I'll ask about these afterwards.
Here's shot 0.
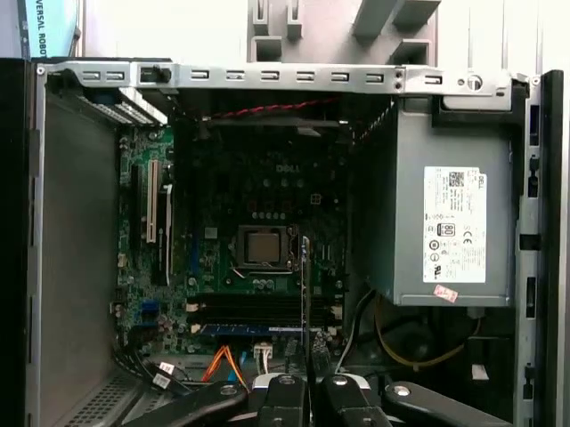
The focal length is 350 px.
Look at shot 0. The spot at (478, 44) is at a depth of 389 millimeters.
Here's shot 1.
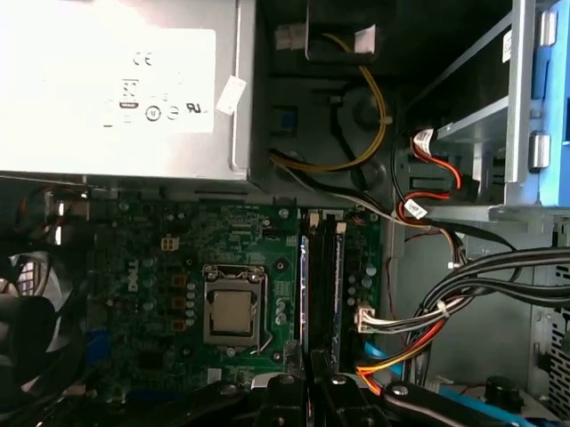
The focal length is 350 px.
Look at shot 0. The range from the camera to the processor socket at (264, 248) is 372 millimeters.
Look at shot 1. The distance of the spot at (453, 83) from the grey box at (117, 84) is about 181 millimeters.
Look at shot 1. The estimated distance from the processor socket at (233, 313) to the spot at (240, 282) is 26 millimeters.
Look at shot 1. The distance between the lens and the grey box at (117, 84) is 146 millimeters.
